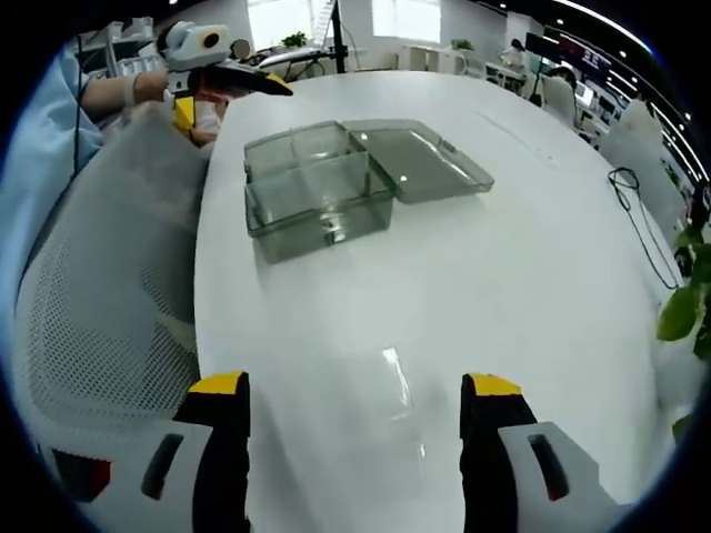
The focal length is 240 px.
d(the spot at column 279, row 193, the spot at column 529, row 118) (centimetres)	76.2
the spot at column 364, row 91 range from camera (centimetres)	46.4
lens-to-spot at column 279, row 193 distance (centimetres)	19.0
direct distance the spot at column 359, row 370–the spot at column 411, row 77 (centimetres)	89.6
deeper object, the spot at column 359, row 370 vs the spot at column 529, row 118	spot at column 529, row 118
